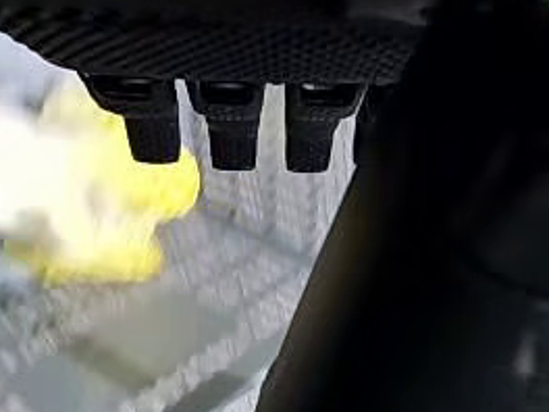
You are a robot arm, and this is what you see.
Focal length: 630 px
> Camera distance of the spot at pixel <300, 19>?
6.7 centimetres
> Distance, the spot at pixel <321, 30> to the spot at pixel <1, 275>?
44.1 centimetres
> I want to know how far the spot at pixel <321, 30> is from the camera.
7.0 centimetres
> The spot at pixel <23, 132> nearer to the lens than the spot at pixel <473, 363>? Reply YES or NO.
NO
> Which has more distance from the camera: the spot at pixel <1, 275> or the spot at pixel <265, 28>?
The spot at pixel <1, 275>
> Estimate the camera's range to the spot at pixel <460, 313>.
5.8 centimetres
